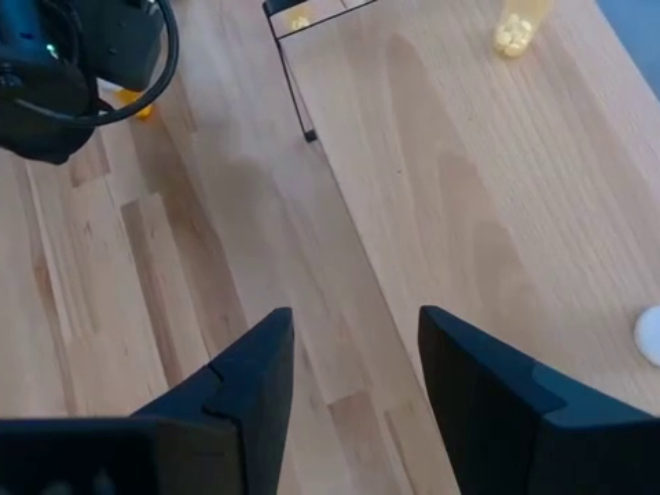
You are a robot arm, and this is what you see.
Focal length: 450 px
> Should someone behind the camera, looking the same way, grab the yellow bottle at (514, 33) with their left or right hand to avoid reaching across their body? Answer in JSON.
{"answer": "right"}
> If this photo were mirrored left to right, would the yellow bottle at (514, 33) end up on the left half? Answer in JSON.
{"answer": "yes"}
